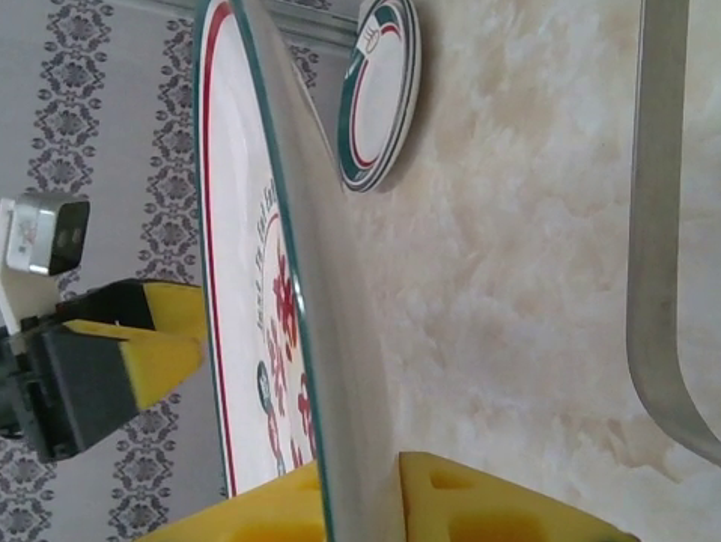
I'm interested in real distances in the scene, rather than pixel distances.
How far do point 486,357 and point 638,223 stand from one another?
0.274 metres

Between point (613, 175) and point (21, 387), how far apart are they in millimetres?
311

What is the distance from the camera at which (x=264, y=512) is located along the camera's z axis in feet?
0.236

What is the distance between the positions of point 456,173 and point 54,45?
54.2 centimetres

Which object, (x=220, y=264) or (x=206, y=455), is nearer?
(x=220, y=264)

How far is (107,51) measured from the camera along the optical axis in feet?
2.390

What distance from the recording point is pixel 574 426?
12.33 inches

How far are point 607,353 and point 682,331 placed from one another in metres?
0.047

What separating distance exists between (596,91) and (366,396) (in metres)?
0.308

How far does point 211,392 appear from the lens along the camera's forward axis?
776 mm

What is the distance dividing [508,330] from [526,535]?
320 millimetres

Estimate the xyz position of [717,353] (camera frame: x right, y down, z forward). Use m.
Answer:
(0.145, 0.033, 0.237)

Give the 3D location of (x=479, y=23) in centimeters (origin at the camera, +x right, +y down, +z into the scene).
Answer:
(9.3, -19.4, 45.6)

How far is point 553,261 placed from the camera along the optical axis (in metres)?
0.342

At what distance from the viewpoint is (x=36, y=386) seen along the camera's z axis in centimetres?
28.4

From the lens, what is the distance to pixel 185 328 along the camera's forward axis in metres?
0.396

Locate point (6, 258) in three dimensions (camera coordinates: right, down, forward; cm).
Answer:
(-18.6, -0.7, 31.2)

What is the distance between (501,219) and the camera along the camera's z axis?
1.310ft

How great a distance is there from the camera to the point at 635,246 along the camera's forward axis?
0.447ft

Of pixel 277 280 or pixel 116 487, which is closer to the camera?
pixel 277 280

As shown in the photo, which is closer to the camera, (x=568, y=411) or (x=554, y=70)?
(x=568, y=411)

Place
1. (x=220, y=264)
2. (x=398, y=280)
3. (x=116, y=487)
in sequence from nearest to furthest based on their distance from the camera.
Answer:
(x=220, y=264) < (x=398, y=280) < (x=116, y=487)

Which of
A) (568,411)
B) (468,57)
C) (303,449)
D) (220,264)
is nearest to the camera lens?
(303,449)
